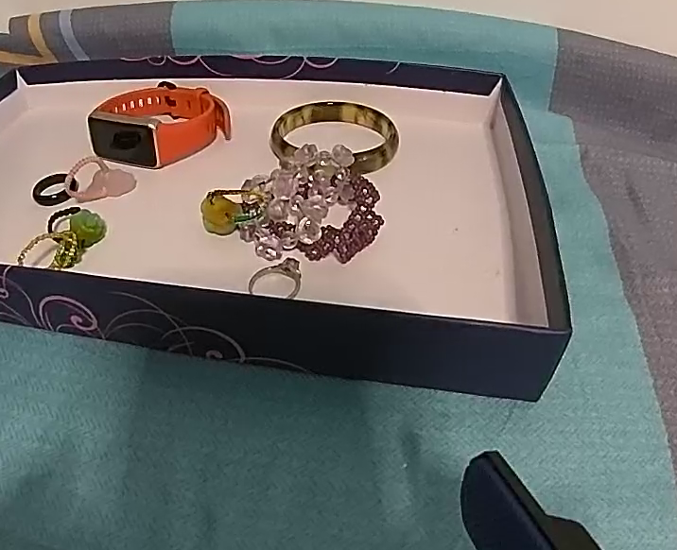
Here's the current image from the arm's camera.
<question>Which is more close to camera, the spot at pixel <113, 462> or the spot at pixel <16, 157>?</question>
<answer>spot at pixel <113, 462></answer>
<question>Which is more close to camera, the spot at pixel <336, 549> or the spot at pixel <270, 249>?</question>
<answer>spot at pixel <336, 549></answer>
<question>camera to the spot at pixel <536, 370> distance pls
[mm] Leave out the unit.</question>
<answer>161</answer>
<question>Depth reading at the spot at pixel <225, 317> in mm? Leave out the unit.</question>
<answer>166</answer>
